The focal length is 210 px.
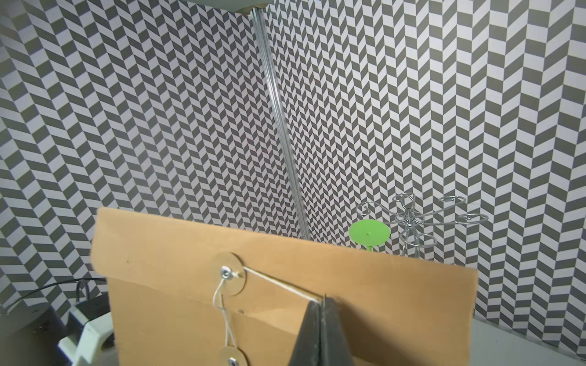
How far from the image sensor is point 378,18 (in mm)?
506

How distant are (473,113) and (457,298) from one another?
524 millimetres

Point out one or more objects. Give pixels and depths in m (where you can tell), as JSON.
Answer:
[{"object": "thin white string", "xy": [278, 284]}, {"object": "small round cardboard button", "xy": [229, 274], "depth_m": 0.113}]

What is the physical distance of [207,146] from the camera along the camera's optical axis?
700 mm

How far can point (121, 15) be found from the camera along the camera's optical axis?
527mm

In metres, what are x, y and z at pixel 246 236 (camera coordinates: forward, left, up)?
(0.109, 0.029, -0.024)

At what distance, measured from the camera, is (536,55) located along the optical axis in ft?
1.211

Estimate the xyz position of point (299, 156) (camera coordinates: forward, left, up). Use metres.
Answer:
(0.876, 0.008, 0.127)

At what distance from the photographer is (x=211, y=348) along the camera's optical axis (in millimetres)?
125

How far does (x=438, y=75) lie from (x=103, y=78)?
808 mm

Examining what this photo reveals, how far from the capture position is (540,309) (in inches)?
18.88

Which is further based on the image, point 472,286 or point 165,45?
point 165,45

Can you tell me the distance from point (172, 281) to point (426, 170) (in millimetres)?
600

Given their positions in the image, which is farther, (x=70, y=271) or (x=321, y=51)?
(x=321, y=51)

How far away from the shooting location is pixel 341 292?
0.313 feet

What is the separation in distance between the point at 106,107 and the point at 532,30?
917 mm

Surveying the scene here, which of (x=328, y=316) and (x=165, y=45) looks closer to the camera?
(x=328, y=316)

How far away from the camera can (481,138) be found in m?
0.456
